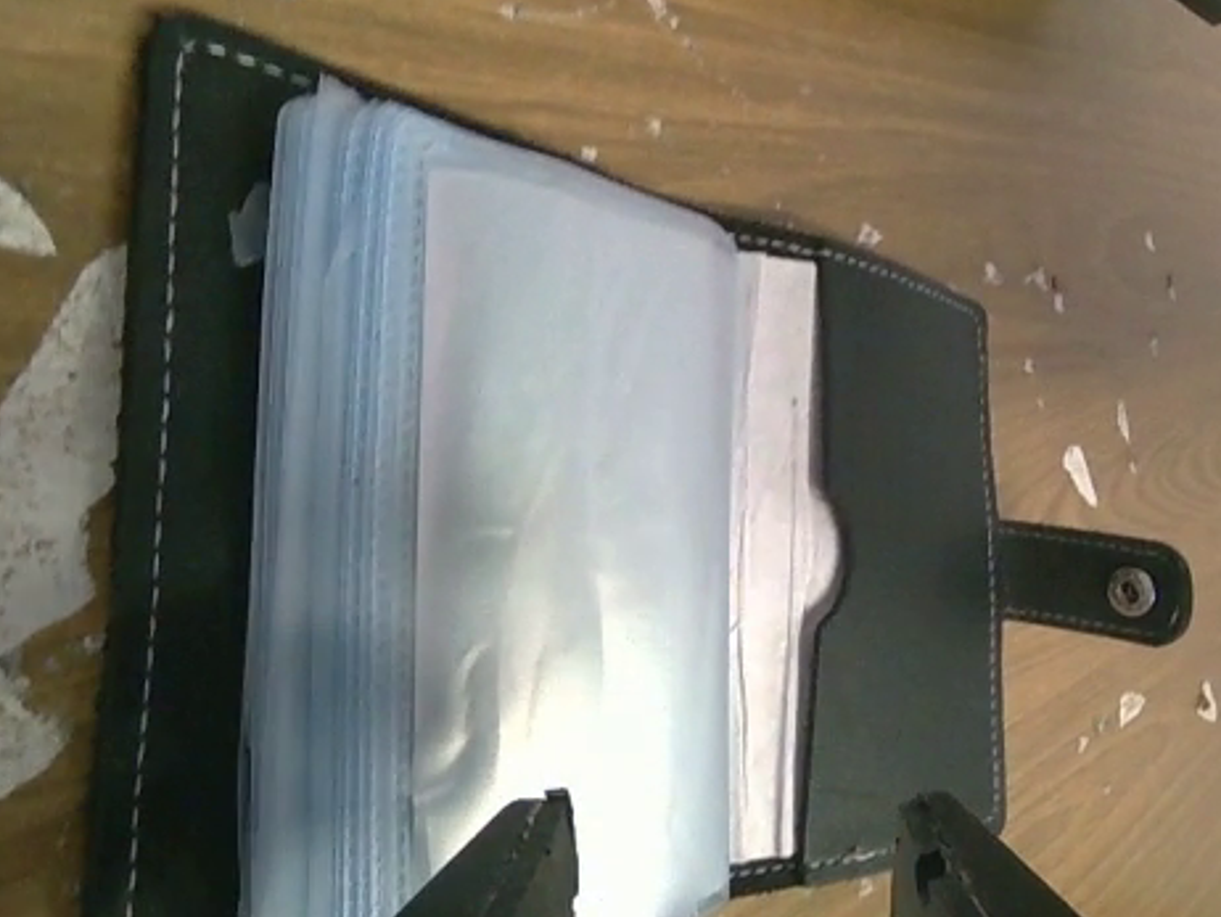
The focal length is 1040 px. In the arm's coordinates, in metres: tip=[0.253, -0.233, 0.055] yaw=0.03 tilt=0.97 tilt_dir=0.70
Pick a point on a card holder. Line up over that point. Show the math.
Card holder: pixel (902, 709)
Spot straight below the gripper: (446, 797)
Offset right in the picture: about 0.082 m
Offset up in the picture: about 0.004 m
Picture right, in the arm's axes = (cos(yaw), sin(yaw)) = (cos(0.03), sin(0.03)) = (1.000, 0.030)
Picture up, in the arm's axes = (-sin(yaw), cos(yaw)) = (-0.030, 1.000)
Move = offset right * picture right + offset up * picture up = 0.082 * (1.000, 0.030) + 0.004 * (-0.030, 1.000) = (0.082, 0.006) m
Target = tip + move = (0.253, -0.233) + (0.082, 0.006) = (0.335, -0.227) m
Length of the move = sqrt(0.082^2 + 0.006^2) = 0.082 m
Already lined up (within 0.02 m)? 0.082 >= 0.02, so no
